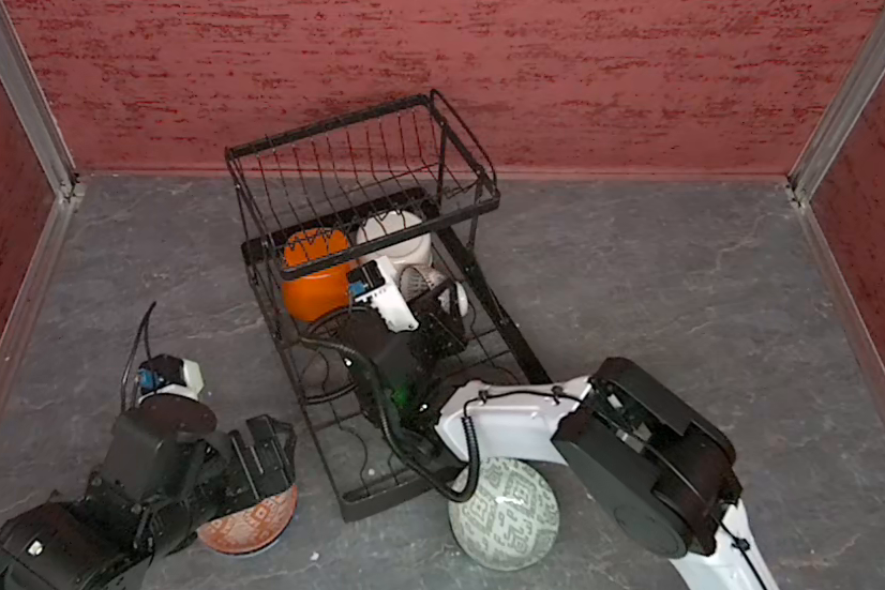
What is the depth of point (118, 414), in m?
0.97
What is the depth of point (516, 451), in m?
0.68
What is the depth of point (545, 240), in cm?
116.1
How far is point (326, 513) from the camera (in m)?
0.89
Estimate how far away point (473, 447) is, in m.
0.67
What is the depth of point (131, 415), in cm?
54.0
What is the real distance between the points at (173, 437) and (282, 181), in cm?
44.2
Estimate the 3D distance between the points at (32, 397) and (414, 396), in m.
0.53
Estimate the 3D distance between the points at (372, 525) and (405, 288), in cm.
30.6
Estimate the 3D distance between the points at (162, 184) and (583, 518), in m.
0.80
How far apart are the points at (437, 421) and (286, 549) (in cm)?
27.4
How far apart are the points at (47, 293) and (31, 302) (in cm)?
4.2
